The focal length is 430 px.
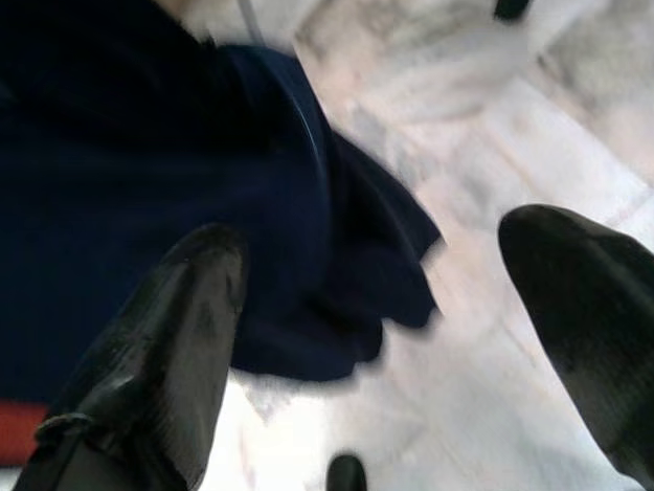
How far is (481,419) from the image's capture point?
0.620 meters

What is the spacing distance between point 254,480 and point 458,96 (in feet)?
2.587

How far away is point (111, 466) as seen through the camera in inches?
2.19

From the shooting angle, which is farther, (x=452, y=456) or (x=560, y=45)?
(x=560, y=45)

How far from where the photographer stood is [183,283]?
0.069 meters

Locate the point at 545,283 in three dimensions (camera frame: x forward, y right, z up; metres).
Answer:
(0.084, 0.044, -0.008)

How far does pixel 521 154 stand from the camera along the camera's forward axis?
2.326 feet

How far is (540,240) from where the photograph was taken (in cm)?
8.5

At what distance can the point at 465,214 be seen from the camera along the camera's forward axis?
0.718 meters

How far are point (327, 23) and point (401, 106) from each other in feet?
1.100

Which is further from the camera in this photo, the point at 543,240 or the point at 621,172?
the point at 621,172

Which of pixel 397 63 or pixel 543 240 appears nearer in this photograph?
pixel 543 240

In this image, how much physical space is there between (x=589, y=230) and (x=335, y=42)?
1.009 meters

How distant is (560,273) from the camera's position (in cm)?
7.8

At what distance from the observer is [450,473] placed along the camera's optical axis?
616mm

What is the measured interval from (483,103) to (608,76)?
19.4 cm

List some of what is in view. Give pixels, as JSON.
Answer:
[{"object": "navy cloth", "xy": [117, 152]}]

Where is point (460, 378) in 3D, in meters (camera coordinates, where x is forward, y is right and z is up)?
(0.645, 0.206, -0.204)
